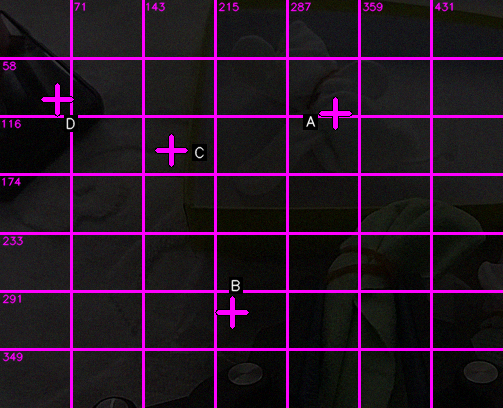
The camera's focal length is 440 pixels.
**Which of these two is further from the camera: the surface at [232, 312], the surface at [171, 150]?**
It would be the surface at [171, 150].

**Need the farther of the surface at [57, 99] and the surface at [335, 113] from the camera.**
I think the surface at [57, 99].

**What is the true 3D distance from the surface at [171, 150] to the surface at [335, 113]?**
It's about 3.3 in.

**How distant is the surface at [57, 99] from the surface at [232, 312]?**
Estimated: 5.8 in.

